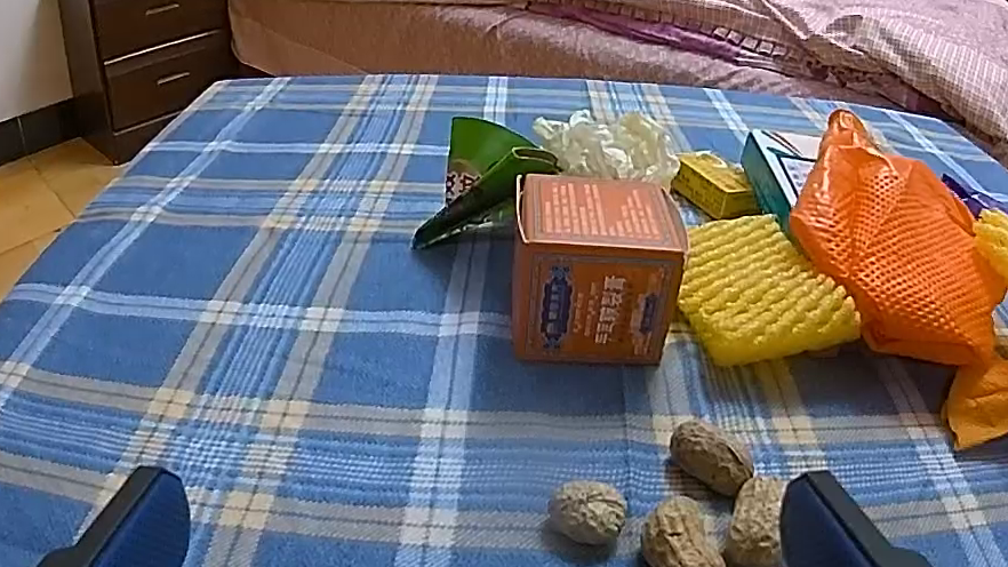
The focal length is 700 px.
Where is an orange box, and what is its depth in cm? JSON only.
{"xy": [601, 250], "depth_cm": 19.8}
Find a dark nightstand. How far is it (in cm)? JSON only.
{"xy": [151, 29], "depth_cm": 158.9}
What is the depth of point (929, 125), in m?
0.459
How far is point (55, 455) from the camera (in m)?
0.174
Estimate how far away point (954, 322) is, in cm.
19.4
